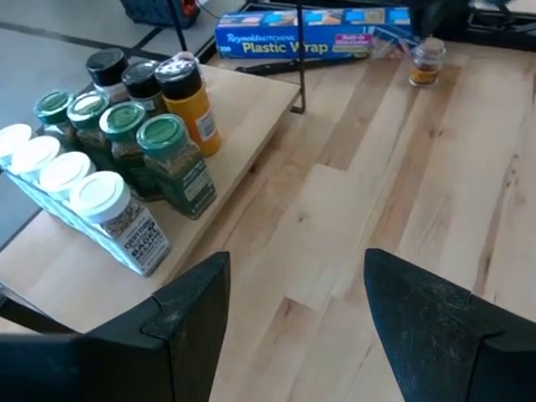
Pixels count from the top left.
Operator: To move the black lid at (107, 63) off the picture by the shortest route, should it be slid right or left?
Robot: Left.
Operator: Which way should the gripper drift, left or right, to steer clear of the black-lidded jar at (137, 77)?
Robot: Right.
